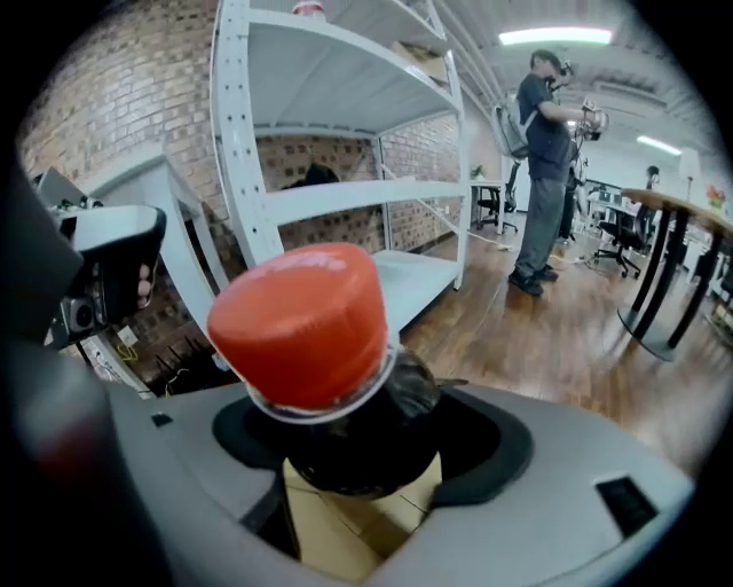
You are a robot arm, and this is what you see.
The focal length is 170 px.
I want the depth gap: how far behind the surface at (423, 305) is the surface at (376, 218), in centimeters? Leave out the unit.

49.3

In this picture, how far from the camera is the surface at (462, 337), in centimeters? Leave out the unit.

71.2

Straight-line distance, the surface at (526, 317) to the surface at (301, 211), in centimeters? Leave out the unit.

112.2

